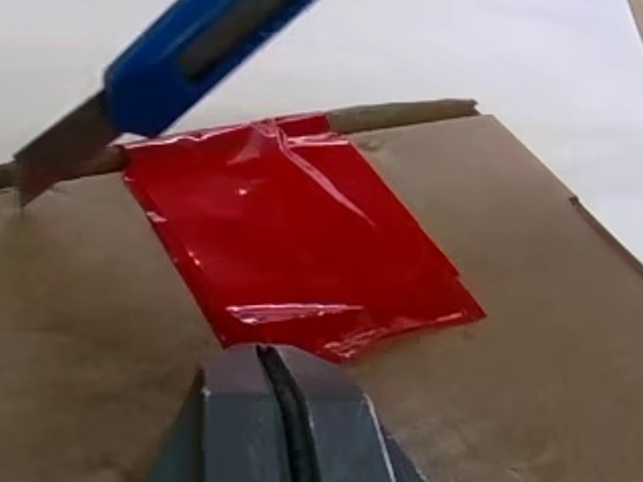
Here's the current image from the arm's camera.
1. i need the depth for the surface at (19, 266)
roughly 11.8 centimeters
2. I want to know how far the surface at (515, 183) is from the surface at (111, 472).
roughly 11.7 centimeters
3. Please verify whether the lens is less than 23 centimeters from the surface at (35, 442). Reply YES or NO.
YES
